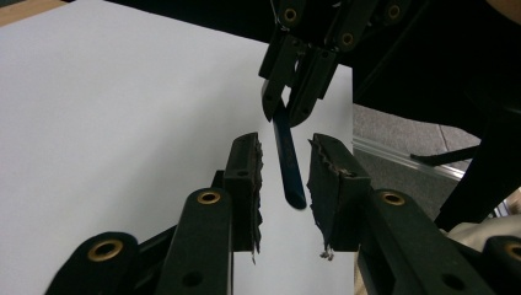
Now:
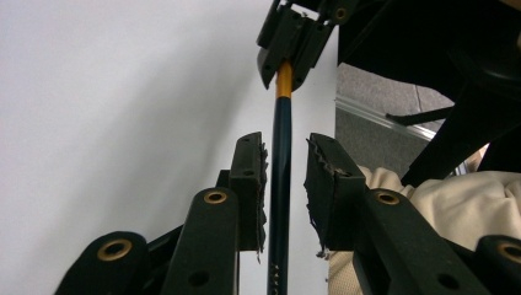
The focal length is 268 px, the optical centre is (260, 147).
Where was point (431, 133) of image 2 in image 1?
[462, 173]
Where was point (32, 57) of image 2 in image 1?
[72, 111]
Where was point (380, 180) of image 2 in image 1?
hidden
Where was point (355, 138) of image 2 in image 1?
[380, 180]
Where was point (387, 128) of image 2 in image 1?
[413, 169]
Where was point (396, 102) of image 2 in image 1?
[420, 142]
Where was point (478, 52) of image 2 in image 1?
[496, 89]
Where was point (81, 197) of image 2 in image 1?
hidden
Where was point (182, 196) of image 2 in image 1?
hidden
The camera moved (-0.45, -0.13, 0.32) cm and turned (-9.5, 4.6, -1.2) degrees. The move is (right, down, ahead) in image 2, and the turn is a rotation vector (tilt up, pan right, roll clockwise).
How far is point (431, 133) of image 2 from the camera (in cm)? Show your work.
Same point in image 1: (462, 173)
Lens distortion: small
Without the rotation = (462, 173) rotated by (9.5, -4.6, 1.2) degrees = (429, 132)
Parallax in x = 429 - 431 = -2 px, too small to triangulate
Depth ≈ 134.9 cm
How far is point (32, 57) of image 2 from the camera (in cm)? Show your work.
Same point in image 1: (72, 111)
Lens distortion: small
Without the rotation = (72, 111) rotated by (9.5, -4.6, 1.2) degrees = (31, 56)
Parallax in x = 31 - 32 = -1 px, too small to triangulate
Depth ≈ 24.7 cm
